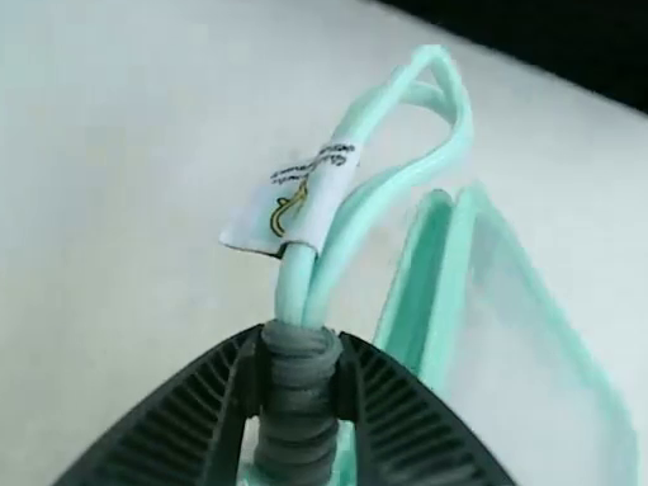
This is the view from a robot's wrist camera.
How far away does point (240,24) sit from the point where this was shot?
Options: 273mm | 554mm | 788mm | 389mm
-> 389mm
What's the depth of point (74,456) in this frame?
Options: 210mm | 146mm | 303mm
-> 303mm
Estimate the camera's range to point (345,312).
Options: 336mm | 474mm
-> 336mm
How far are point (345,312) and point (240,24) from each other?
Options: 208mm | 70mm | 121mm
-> 208mm
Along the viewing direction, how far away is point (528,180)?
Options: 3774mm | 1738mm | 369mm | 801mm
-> 369mm
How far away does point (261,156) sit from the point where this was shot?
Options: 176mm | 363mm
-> 363mm
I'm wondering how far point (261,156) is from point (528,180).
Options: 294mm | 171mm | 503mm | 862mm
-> 171mm
